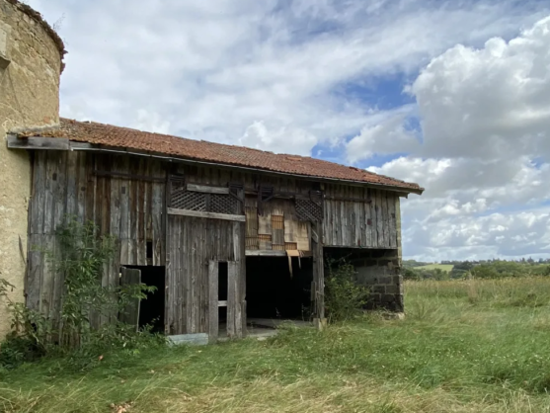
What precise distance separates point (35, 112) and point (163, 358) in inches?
187

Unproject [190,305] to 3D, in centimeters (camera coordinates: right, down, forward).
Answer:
(-171, 200, 967)

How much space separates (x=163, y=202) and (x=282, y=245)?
318 centimetres

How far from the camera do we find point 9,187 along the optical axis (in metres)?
7.80

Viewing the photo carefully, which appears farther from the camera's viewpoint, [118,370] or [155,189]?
[155,189]

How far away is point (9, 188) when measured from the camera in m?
7.80

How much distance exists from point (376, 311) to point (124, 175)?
26.6 ft

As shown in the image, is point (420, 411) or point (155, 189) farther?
point (155, 189)

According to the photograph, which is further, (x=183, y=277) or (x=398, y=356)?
(x=183, y=277)

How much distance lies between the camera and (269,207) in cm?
1134

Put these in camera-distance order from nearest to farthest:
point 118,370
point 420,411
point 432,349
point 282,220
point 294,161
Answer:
1. point 420,411
2. point 118,370
3. point 432,349
4. point 282,220
5. point 294,161

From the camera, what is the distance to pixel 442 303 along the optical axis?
17.1 m

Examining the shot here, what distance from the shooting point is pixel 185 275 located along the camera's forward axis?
9.71 meters

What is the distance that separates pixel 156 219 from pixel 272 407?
16.3 feet

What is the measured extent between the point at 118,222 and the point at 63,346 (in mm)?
2366

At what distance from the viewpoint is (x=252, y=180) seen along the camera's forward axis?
36.2ft

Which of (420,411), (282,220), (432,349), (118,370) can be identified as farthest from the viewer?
(282,220)

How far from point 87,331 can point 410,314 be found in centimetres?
955

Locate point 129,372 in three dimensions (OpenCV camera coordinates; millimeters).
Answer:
(-2148, 2462, 7037)

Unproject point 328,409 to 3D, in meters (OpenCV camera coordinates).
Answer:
(0.60, 2.35, 5.55)

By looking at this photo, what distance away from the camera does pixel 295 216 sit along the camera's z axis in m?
11.9

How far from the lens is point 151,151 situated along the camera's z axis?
355 inches

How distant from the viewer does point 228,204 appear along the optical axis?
10.6 m
